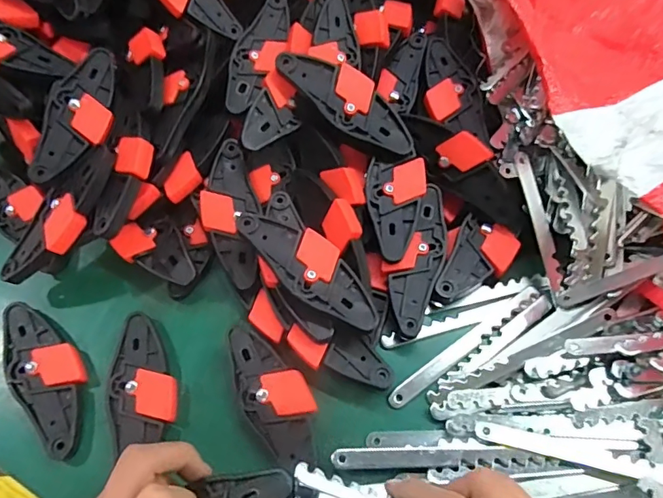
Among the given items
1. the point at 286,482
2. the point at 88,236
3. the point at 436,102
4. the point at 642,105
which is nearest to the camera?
the point at 286,482

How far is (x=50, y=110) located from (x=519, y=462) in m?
0.436

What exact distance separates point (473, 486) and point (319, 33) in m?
0.351

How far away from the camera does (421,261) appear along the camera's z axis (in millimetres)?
385

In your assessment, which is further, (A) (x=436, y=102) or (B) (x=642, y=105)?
(A) (x=436, y=102)

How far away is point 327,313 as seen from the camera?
34.6 cm

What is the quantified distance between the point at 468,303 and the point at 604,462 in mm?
140

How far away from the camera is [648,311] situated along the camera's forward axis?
0.356 metres

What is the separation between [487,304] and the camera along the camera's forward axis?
15.54 inches

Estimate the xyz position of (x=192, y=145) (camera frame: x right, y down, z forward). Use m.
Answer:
(-0.118, -0.088, 0.414)

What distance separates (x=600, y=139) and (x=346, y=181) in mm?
178

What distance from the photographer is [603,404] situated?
1.113ft

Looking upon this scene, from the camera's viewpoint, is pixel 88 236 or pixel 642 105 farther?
pixel 88 236

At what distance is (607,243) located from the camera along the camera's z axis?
37.3 cm

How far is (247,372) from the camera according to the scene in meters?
0.357

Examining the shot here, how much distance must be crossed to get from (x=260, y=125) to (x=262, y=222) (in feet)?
0.271

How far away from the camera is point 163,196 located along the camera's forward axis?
0.400m

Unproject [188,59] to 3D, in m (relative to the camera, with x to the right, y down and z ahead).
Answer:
(-0.117, -0.155, 0.399)

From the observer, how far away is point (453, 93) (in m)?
0.419

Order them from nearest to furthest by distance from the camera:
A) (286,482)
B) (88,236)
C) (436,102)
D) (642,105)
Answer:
(286,482) → (642,105) → (88,236) → (436,102)

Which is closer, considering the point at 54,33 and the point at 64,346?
the point at 64,346

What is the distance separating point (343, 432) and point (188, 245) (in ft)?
0.631

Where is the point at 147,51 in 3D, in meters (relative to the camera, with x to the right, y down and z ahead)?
(-0.150, -0.161, 0.398)
